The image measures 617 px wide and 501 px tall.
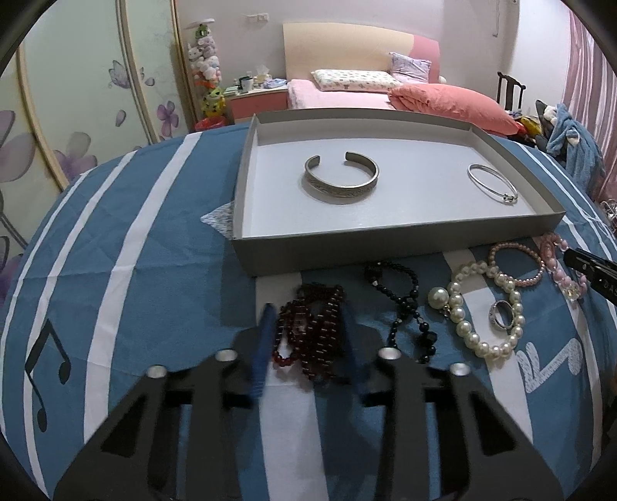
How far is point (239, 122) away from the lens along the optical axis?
5.522ft

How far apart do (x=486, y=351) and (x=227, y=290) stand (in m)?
0.16

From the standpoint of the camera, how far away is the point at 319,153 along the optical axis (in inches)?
9.49

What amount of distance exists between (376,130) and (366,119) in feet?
0.06

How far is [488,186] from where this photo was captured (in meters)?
0.21

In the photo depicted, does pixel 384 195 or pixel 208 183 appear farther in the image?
pixel 208 183

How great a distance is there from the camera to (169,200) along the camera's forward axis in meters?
0.20

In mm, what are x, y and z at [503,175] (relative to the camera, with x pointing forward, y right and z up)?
(230, 266, 102)

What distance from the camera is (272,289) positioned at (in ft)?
0.46

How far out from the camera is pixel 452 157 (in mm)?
248

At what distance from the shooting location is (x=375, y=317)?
12.7cm

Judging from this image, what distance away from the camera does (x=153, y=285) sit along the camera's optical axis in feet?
0.47

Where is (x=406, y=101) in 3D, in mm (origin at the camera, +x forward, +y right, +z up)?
(1104, 577, 871)

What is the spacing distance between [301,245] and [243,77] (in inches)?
84.02

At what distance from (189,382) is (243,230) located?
0.340ft

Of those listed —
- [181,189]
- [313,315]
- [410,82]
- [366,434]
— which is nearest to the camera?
[366,434]

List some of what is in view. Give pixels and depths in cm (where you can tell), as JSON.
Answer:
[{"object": "silver ring", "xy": [499, 314]}, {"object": "white pearl bracelet", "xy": [482, 305]}, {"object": "black bead bracelet", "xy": [401, 293]}, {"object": "thin silver bangle", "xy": [492, 187]}, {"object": "dark red bead bracelet", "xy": [312, 328]}, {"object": "grey tray", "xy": [386, 247], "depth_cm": 13.6}]

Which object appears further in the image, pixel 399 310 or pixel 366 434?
pixel 399 310
